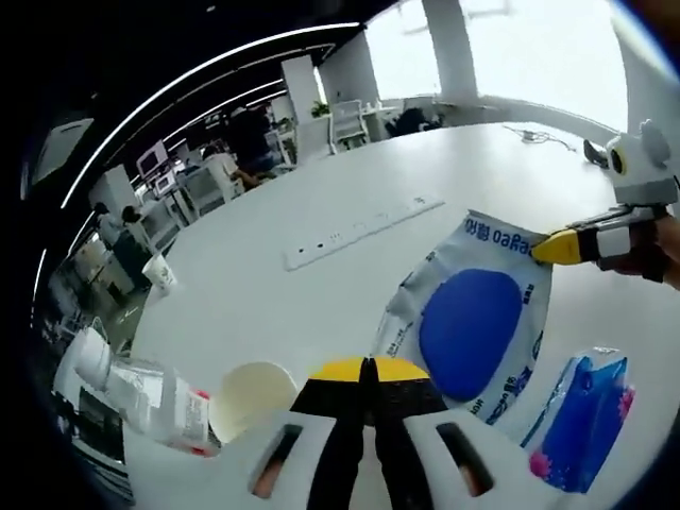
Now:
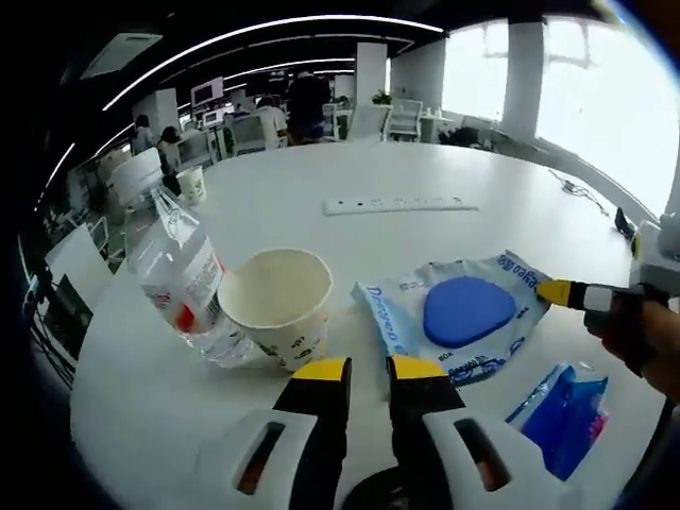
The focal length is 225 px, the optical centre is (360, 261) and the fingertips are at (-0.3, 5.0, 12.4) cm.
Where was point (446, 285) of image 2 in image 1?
[433, 304]
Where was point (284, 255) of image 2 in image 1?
[249, 370]
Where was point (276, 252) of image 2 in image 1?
[243, 368]
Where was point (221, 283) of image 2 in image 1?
[209, 411]
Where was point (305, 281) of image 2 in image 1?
[279, 385]
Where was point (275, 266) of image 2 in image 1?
[247, 378]
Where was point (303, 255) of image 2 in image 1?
[265, 364]
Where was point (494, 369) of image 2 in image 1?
[523, 386]
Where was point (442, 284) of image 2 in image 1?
[428, 307]
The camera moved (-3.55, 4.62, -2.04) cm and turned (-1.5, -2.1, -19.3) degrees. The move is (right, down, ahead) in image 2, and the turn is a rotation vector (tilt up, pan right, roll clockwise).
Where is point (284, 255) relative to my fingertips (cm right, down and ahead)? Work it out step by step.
Match in image 1: (249, 370)
Lens distortion: too large to triangulate
Estimated depth: about 15.5 cm
Right of the camera: about -5.5 cm
Down from the camera: about -0.4 cm
From the fingertips = (right, down, depth) - fingertips = (-5.5, -0.4, 15.5) - (-0.3, 5.0, 12.4) = (-5.2, -5.4, 3.1) cm
If I closed now, would that point be between the fingertips? no
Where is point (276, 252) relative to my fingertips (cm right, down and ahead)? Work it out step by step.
Match in image 1: (243, 368)
Lens distortion: too large to triangulate
Estimated depth: about 15.4 cm
Right of the camera: about -6.0 cm
Down from the camera: about -0.7 cm
From the fingertips = (right, down, depth) - fingertips = (-6.0, -0.7, 15.4) - (-0.3, 5.0, 12.4) = (-5.7, -5.7, 3.0) cm
If I closed now, would that point be between the fingertips? no
